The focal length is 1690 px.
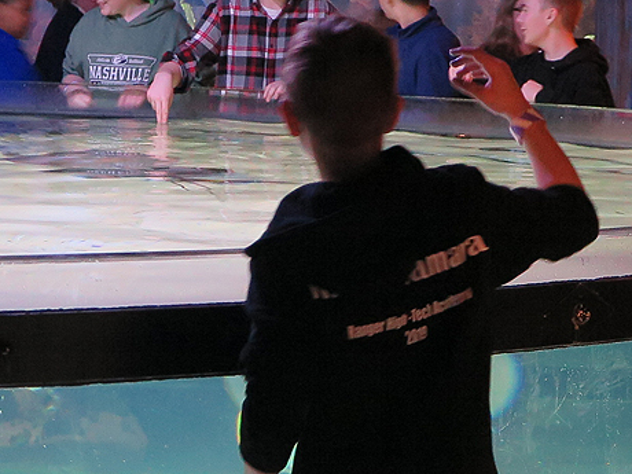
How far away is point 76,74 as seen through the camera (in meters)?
6.62

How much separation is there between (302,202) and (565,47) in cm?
412

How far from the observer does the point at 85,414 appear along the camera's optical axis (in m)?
1.99

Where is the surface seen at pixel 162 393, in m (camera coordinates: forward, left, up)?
(1.99, 0.18, -0.19)

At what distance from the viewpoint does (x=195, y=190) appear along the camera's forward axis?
345 centimetres

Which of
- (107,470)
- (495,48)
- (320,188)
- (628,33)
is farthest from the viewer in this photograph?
(628,33)

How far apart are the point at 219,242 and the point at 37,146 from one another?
7.08 ft

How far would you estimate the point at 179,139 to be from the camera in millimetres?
5017

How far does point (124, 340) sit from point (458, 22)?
24.1ft

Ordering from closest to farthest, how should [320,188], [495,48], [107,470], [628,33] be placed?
[320,188], [107,470], [495,48], [628,33]

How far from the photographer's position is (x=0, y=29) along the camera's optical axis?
706 centimetres

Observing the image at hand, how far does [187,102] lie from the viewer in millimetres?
6106

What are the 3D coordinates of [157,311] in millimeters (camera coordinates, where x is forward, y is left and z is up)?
(1861, 176, -82)

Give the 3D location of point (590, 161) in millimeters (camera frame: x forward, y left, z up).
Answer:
(4437, -711, 197)

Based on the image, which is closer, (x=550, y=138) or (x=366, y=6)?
(x=550, y=138)

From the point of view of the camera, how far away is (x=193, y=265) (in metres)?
1.86

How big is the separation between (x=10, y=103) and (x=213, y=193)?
3145 millimetres

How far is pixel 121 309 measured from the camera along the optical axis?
1.85m

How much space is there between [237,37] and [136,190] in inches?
104

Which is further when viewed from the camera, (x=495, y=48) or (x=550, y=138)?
(x=495, y=48)

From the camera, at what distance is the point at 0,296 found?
6.05ft

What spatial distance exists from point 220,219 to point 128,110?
3263 mm

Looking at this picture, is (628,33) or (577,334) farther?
(628,33)
